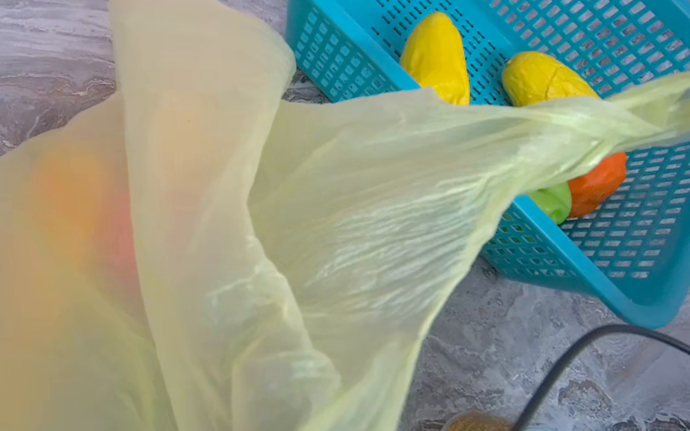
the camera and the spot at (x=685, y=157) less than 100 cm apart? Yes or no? Yes.
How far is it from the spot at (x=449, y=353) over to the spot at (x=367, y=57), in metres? Somewhere around 0.231 m.
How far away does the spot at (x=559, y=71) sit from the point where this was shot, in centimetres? That's 45.1 cm.
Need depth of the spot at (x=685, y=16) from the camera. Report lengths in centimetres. The spot at (x=685, y=16) sits about 43.6 cm away.
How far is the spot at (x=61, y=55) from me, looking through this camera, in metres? It's about 0.300 m away.
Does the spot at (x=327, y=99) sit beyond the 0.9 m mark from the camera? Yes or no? No.
